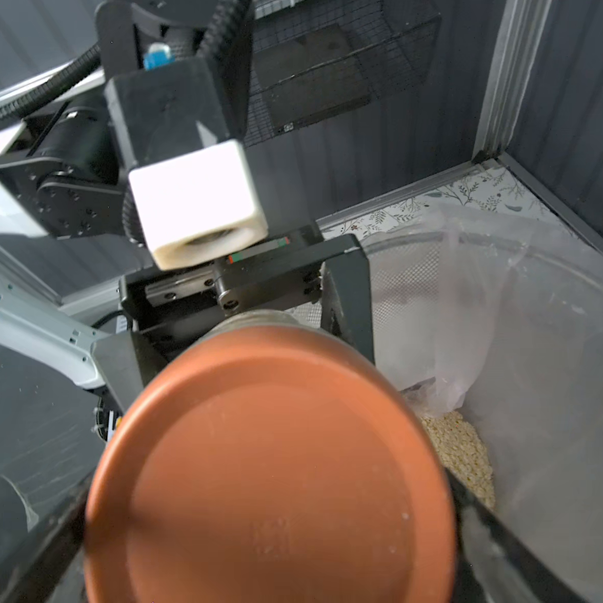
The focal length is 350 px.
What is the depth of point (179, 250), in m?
0.090
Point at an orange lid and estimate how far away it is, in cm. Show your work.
Pixel: (271, 484)
Opposite edges: (99, 464), (439, 464)
Size in the image = 439 - 99 = 340 px
Real size ≈ 7.0 cm
Distance = focal length * real size / size in the image = 350 * 7.0 / 340 = 7.2 cm
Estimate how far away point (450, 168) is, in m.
0.738
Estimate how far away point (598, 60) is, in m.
0.479
